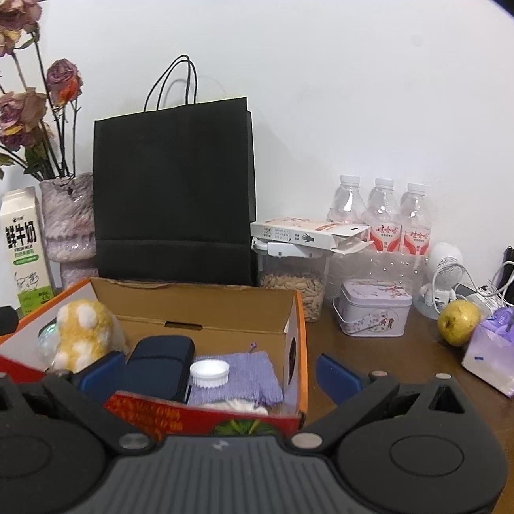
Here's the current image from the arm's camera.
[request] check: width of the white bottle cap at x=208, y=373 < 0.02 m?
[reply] No.
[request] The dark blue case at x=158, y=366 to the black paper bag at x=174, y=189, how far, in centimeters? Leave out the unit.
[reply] 24.0
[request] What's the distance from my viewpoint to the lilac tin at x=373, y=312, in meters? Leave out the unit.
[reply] 0.371
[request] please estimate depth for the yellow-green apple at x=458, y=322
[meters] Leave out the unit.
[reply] 0.310
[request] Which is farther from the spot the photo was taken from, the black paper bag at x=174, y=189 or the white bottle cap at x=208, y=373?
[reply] black paper bag
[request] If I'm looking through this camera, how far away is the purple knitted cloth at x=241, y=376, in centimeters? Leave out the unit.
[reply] 30.0
